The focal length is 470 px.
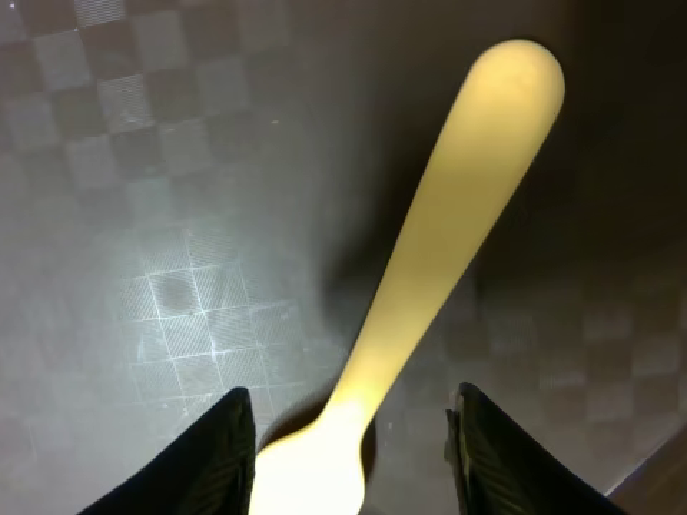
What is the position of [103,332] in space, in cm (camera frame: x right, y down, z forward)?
(-6.8, 2.1, 13.2)

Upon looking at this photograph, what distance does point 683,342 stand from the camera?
0.414 feet

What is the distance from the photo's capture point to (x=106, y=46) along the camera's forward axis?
0.369 ft

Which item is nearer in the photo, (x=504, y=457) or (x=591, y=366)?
(x=504, y=457)

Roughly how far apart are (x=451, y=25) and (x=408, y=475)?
0.125 metres

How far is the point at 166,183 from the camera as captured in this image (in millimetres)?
121

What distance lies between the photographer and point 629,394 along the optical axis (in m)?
0.131

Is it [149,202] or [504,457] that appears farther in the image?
[149,202]

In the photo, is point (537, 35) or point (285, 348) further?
point (285, 348)

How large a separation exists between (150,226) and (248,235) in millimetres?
26

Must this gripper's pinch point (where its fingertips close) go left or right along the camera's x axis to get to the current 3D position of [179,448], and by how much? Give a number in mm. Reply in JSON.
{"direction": "left", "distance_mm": 25}

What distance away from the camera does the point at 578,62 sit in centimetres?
11.0

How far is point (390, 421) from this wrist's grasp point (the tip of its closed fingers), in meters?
0.045

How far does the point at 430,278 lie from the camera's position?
0.121m

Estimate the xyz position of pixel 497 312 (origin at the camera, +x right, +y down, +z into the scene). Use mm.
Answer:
(42, 15, 126)

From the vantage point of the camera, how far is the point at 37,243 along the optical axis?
126 millimetres

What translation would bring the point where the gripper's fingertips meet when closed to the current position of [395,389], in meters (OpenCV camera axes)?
(0.015, 0.004, 0.038)

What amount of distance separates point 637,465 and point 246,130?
14.7 centimetres

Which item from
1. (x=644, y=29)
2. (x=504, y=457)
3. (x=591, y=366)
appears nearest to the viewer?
(x=504, y=457)

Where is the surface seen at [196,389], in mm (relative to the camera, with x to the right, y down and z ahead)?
(-43, 39, 136)

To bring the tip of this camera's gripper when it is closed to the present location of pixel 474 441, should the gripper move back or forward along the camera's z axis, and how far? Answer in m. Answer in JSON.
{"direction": "back", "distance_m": 0.020}

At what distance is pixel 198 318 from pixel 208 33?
74 mm

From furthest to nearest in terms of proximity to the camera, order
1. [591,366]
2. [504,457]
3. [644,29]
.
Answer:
[591,366] → [644,29] → [504,457]

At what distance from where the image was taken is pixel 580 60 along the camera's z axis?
0.359 ft

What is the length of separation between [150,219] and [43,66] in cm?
4.5

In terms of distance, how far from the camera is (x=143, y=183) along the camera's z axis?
0.397 feet

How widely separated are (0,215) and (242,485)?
0.098 m
